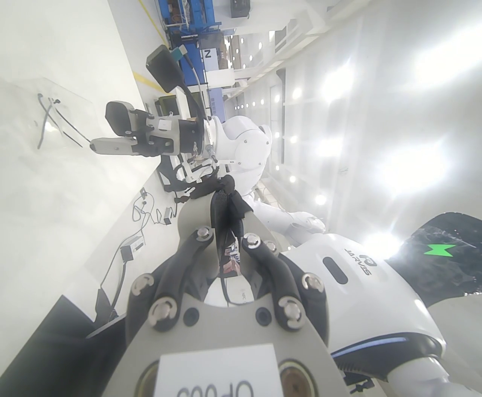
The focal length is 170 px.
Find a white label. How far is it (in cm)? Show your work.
Pixel: (246, 371)
Edges: (158, 370), (278, 370)
Span in the image = 278 − 158 = 120 px
Real span ≈ 3.4 cm
Distance from the camera = focal length × real span / span in the image = 170 × 3.4 / 120 = 4.8 cm
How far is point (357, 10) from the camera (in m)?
3.372
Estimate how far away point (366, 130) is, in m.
3.600
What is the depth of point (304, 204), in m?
5.555
